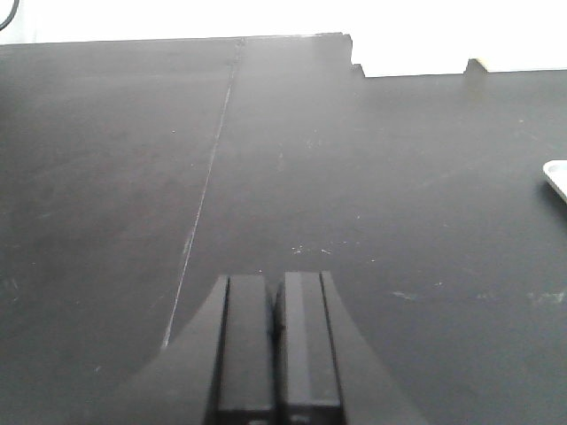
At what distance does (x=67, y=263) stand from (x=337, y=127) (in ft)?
0.98

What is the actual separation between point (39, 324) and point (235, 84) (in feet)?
1.31

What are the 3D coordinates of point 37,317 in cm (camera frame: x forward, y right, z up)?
(28.8, -15.4, -8.0)

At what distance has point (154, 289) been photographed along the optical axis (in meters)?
0.30

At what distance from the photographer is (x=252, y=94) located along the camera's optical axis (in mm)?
564

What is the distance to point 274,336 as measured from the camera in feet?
0.30

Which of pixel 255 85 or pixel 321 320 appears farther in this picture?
pixel 255 85

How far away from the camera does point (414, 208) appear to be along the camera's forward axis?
1.182 ft

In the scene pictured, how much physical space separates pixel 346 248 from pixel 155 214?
16.2cm

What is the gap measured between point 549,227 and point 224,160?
0.932 feet

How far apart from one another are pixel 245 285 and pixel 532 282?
0.26 meters

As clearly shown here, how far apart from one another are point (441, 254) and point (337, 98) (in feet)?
0.91

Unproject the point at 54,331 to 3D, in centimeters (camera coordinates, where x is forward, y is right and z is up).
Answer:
(27.9, -13.9, -8.7)

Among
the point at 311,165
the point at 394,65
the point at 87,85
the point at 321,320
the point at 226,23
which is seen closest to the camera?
the point at 321,320

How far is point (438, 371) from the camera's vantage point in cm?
24.6

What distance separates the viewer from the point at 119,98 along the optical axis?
1.867ft

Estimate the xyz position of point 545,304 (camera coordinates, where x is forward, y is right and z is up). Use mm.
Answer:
(279, 172, -69)

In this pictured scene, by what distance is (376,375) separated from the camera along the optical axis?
7.6 centimetres

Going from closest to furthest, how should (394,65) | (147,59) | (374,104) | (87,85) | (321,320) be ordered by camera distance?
(321,320) → (374,104) → (394,65) → (87,85) → (147,59)

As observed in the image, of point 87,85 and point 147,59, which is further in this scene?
point 147,59

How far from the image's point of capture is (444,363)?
0.25 m

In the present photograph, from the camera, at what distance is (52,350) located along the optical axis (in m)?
0.27

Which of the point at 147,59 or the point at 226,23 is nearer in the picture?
the point at 147,59
